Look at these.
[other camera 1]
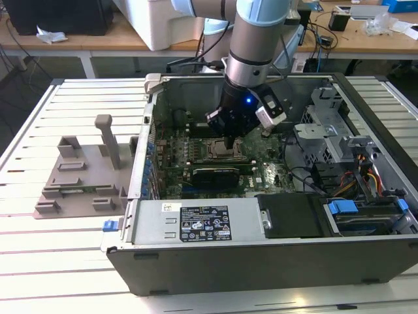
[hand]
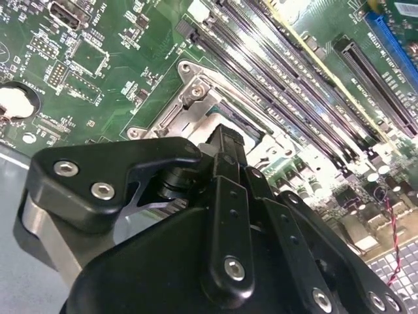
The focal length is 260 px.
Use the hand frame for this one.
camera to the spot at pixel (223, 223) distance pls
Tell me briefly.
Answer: Roughly 7.9 centimeters from the viewpoint.
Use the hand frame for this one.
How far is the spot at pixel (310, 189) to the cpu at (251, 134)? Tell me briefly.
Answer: About 7.9 centimeters, straight-line.
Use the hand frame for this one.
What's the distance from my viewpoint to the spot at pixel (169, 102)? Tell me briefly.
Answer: I'd say 16.3 centimeters.
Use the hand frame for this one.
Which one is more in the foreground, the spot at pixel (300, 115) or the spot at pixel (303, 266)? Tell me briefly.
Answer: The nearer one is the spot at pixel (303, 266).
